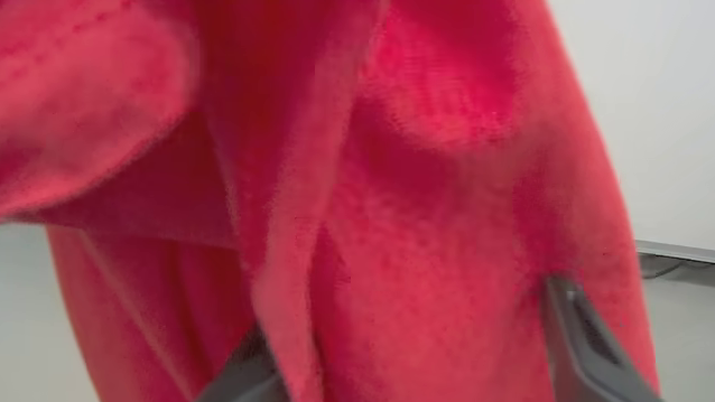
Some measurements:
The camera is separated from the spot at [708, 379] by 23in.
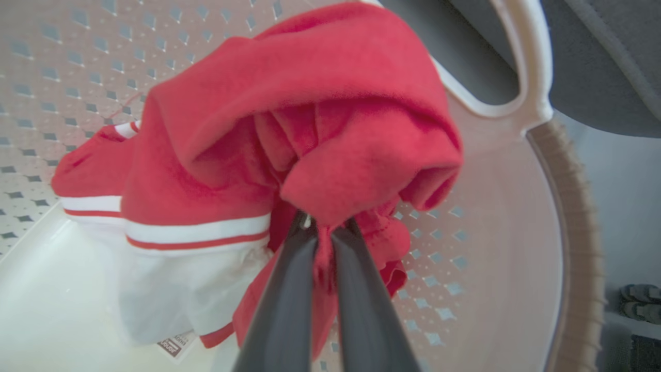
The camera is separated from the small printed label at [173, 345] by 7in.
